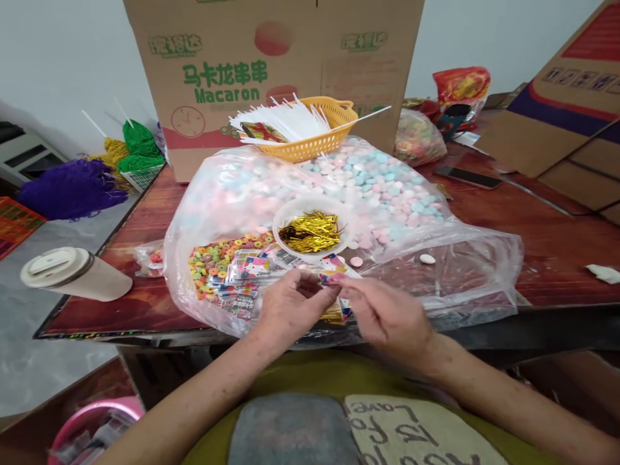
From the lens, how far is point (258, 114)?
454mm

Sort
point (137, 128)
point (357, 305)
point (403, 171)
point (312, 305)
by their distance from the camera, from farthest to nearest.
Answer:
1. point (137, 128)
2. point (403, 171)
3. point (312, 305)
4. point (357, 305)

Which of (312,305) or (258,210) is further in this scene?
(258,210)

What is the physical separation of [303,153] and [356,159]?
13.4 centimetres

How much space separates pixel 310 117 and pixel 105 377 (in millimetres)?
1253

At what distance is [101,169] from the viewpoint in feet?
4.78

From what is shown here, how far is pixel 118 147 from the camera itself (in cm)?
137.9

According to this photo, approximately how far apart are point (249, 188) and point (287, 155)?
0.13m

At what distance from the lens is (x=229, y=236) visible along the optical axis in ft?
1.39

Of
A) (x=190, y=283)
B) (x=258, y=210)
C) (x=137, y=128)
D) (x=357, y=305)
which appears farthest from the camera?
(x=137, y=128)

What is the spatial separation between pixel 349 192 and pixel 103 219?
1.89m

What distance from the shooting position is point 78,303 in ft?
1.11

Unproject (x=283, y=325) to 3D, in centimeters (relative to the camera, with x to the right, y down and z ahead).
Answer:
(-2.8, 12.6, 20.4)

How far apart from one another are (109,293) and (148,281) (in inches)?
2.71

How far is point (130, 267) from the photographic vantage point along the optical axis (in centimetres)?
40.4

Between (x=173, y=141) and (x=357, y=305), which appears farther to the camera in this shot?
(x=173, y=141)

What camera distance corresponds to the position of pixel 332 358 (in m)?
0.30

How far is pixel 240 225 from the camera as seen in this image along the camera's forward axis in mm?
433

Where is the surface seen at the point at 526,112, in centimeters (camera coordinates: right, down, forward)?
(56.8, -42.8, 66.5)

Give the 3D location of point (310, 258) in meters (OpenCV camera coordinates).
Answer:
(-0.002, 0.070, 0.409)

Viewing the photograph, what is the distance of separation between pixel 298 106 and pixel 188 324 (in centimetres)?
68.4

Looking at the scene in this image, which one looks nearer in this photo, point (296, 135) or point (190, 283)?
point (190, 283)

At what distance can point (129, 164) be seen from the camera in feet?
4.47
